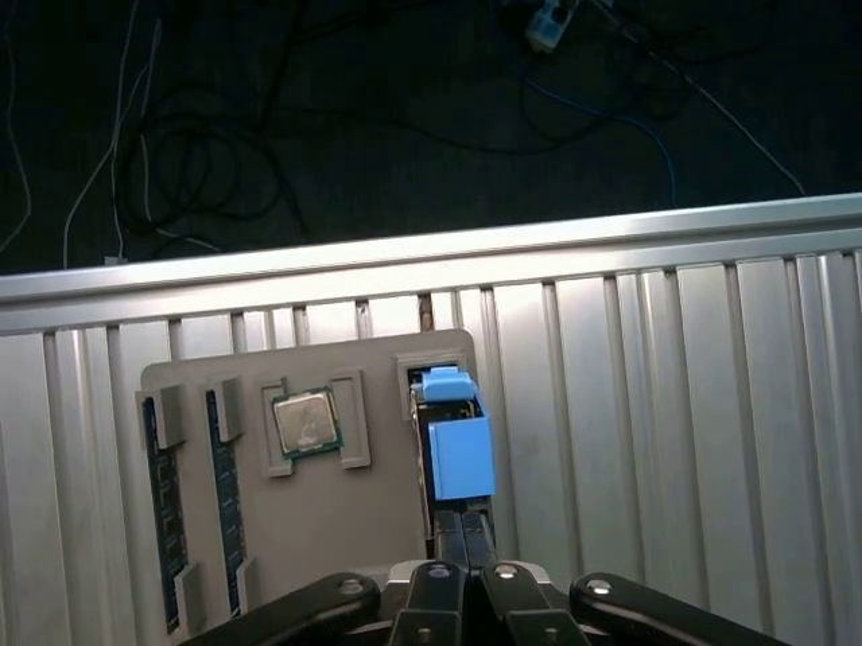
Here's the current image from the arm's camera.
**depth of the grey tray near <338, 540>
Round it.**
Somewhere near 13in.

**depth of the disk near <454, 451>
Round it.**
Somewhere near 7in.

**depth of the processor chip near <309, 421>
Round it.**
Somewhere near 12in.

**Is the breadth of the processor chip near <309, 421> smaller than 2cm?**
No.

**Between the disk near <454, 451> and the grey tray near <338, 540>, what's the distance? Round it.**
~7in

